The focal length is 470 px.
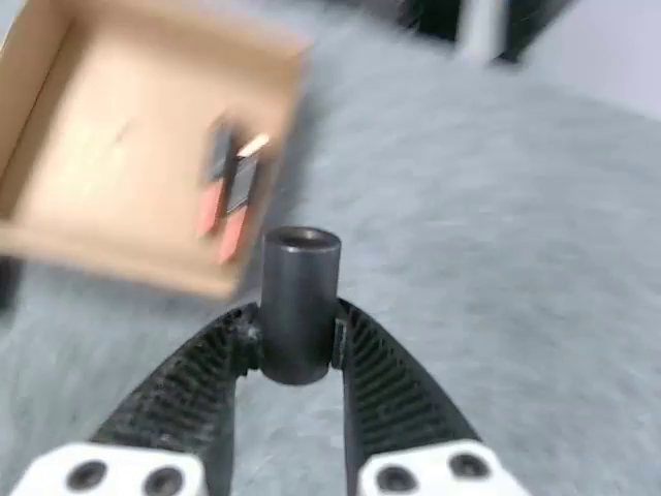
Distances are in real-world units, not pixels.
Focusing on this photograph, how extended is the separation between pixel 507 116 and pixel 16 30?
300mm

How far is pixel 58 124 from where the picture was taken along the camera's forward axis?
28.6 cm

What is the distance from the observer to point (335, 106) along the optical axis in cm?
30.9

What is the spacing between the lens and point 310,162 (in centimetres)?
30.1

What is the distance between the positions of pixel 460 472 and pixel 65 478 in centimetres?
6.2

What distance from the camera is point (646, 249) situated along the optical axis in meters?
0.323

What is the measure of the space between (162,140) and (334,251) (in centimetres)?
21.8

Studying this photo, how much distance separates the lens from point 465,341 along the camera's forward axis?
29.4cm

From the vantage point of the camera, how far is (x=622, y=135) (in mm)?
335

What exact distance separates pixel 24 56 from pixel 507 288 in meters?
0.317

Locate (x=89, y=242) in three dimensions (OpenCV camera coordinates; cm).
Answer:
(-13.7, 0.1, 27.6)

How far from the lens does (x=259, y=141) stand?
0.969 ft

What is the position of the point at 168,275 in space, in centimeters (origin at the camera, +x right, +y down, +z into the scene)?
(-8.3, 1.9, 25.2)

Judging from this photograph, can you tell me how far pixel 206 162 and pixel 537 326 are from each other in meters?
0.235

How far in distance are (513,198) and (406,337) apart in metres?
0.119

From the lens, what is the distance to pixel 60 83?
287 millimetres

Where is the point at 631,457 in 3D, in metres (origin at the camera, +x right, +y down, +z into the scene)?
(0.195, 0.138, 0.297)

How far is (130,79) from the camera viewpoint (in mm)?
293
